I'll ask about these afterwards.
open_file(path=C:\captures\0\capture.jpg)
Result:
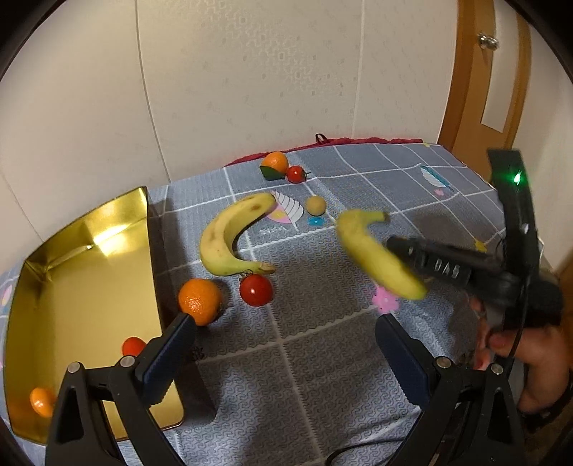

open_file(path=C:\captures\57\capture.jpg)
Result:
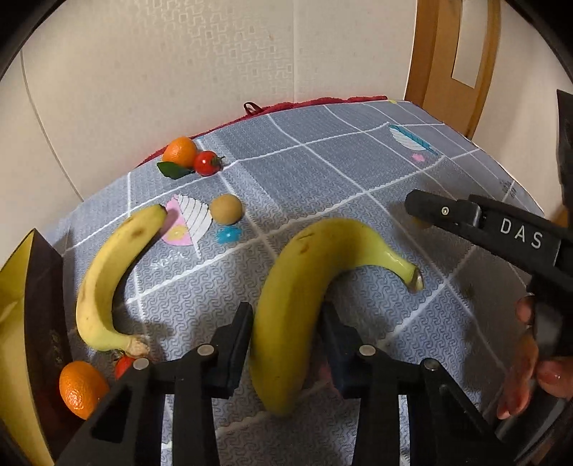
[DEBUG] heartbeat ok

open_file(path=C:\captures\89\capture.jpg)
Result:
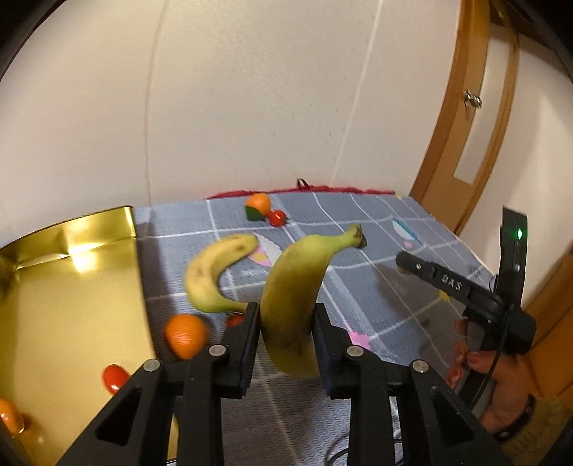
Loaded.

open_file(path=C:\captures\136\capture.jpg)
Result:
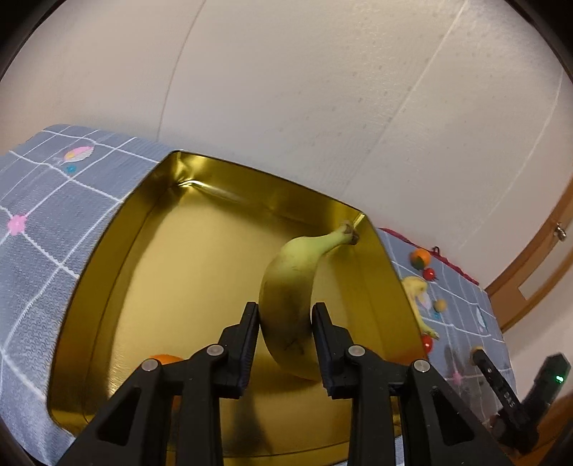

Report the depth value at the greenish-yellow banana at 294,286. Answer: 9.9 centimeters.
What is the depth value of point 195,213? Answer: 23.5 centimeters.
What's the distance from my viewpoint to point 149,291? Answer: 15.5 centimeters.
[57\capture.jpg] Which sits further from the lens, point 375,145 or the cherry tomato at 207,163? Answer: Point 375,145.
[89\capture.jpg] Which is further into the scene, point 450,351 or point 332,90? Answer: Point 332,90.
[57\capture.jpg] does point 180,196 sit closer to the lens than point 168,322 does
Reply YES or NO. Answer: NO.
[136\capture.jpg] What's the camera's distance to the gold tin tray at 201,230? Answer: 22.3 centimeters.
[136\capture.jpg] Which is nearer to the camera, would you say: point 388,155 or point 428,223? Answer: Point 388,155.
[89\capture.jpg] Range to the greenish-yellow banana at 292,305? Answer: 9.9 centimeters.
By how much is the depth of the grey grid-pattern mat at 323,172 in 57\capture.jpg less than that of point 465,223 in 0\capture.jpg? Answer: 5.7 centimeters.
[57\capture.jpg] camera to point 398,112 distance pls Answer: 34.0 centimeters.
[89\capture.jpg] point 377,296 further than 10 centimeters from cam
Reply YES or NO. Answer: YES.
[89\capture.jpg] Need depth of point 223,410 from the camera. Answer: 13.7 centimeters.
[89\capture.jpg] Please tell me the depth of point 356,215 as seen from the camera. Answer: 43.7 centimeters.
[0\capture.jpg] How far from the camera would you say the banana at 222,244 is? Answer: 20.5 centimeters.
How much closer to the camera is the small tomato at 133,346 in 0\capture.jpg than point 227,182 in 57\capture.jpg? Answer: 6.9 centimeters.
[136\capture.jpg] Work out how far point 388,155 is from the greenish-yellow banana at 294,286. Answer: 37.6 centimeters.
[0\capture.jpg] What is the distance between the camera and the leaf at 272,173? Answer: 31.3 centimeters.
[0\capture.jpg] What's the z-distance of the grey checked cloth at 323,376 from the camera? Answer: 15.0 centimeters.
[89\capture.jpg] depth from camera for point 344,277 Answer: 28.7 centimeters.
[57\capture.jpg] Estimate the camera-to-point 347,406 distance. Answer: 9.7 centimeters.
